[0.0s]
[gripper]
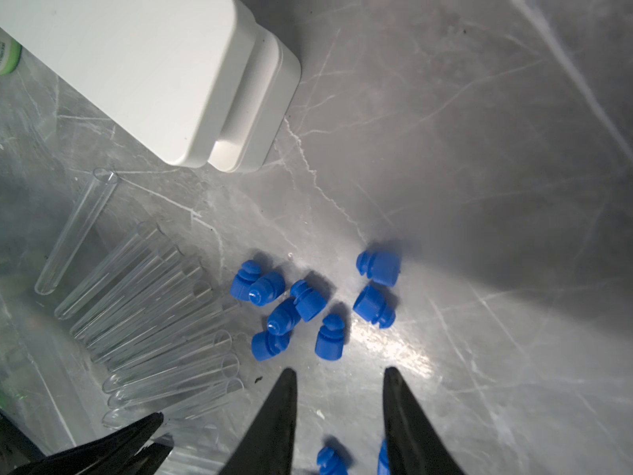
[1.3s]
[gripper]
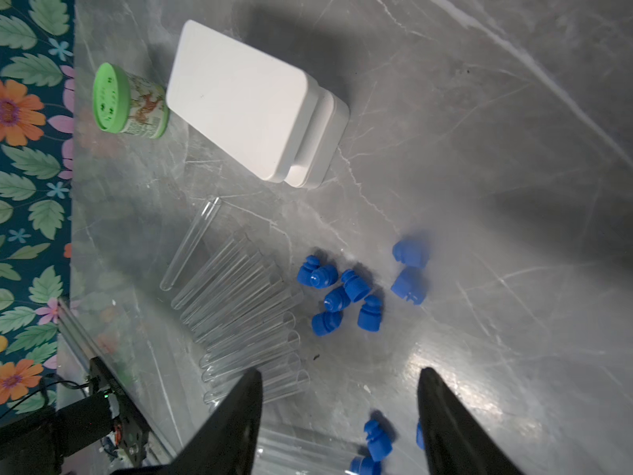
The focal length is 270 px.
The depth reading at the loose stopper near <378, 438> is 18.8 centimetres.
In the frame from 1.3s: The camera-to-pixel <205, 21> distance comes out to 28.4 centimetres.
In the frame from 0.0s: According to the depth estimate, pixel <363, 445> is 16.4 centimetres from the camera.
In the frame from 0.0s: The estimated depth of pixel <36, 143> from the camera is 24.2 centimetres.
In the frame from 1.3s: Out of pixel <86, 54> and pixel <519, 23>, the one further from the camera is pixel <86, 54>.
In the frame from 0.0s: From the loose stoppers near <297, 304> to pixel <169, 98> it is 10.7 centimetres.
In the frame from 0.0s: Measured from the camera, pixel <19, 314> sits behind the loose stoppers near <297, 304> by 15.2 centimetres.
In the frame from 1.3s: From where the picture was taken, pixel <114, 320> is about 46.1 centimetres away.
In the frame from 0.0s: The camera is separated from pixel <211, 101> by 10.5 centimetres.
